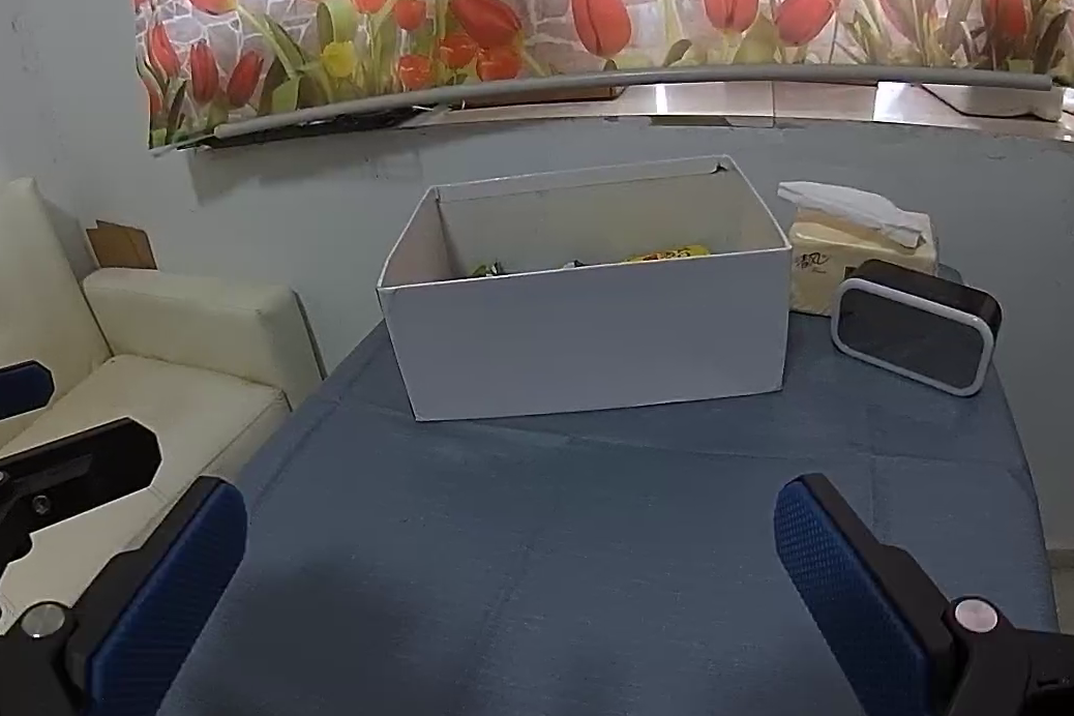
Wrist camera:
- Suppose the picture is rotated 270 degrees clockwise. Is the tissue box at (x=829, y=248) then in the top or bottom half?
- Top
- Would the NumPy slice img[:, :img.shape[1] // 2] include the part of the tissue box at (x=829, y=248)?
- No
